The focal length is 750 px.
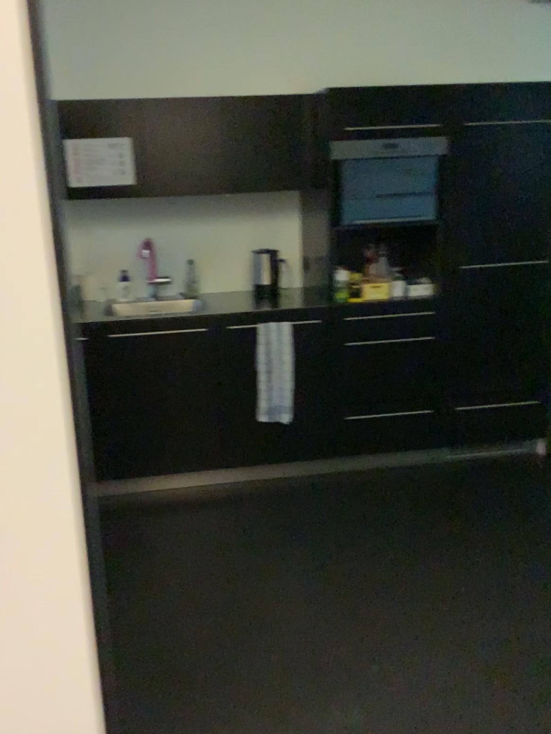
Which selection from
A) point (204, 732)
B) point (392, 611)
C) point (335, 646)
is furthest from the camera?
point (392, 611)

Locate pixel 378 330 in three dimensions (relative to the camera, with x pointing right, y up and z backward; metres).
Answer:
(0.50, 0.18, -3.71)

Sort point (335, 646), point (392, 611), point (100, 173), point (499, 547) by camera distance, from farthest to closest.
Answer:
point (100, 173), point (499, 547), point (392, 611), point (335, 646)

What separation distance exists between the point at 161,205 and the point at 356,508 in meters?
1.82

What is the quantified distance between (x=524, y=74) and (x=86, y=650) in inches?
161

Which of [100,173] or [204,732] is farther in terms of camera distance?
[100,173]

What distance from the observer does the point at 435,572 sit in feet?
9.64

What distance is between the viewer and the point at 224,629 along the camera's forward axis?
2602 mm

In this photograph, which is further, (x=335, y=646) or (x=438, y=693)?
(x=335, y=646)

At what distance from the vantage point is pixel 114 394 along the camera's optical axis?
355 cm

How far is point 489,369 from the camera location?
12.7ft

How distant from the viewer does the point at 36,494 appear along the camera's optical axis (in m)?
0.74

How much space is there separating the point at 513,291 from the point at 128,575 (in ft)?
7.49

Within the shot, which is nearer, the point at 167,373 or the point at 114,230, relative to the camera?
the point at 167,373

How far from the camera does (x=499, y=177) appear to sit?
3617 millimetres

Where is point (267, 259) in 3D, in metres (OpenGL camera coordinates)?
(-0.04, 0.59, -4.13)

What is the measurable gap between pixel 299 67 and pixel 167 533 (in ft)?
8.00

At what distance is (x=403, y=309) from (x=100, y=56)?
6.48 ft

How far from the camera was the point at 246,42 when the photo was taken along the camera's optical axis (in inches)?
150

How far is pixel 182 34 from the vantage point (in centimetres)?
375

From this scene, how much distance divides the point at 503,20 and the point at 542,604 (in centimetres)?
301

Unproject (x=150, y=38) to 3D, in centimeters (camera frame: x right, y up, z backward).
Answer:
(-63, 165, -373)

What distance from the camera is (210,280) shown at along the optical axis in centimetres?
409
